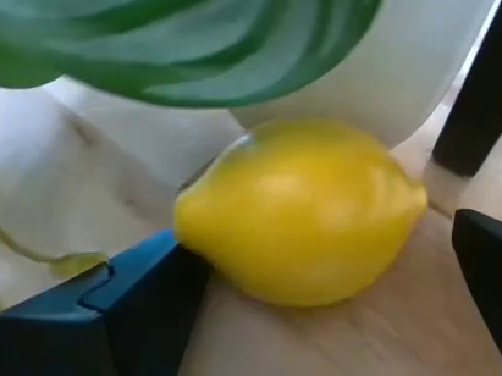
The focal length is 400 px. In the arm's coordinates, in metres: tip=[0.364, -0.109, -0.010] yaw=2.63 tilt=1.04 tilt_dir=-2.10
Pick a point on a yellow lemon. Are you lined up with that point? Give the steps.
Yellow lemon: pixel (298, 208)
Where the gripper would land if it went straight down: (341, 222)
Gap right in the image ≈ -0.012 m
Gap up in the image ≈ -0.014 m, ignoring height (the point only appears above the landing spot because of the viewpoint)
Image right, in the arm's axes = (cos(yaw), sin(yaw)) = (cos(2.63), sin(2.63)) = (-0.872, 0.490)
Image up, in the arm's axes = (-sin(yaw), cos(yaw)) = (-0.490, -0.872)
Move = gap right × image right + gap up × image up = -0.012 × (-0.872, 0.490) + (-0.014) × (-0.490, -0.872) = (0.017, 0.006) m
Goal = tip + move = (0.364, -0.109) + (0.017, 0.006) = (0.381, -0.103) m
Distance to move = √(0.017² + 0.006²) = 0.018 m
Lined up (within 0.02 m)? 0.018 < 0.02, so yes
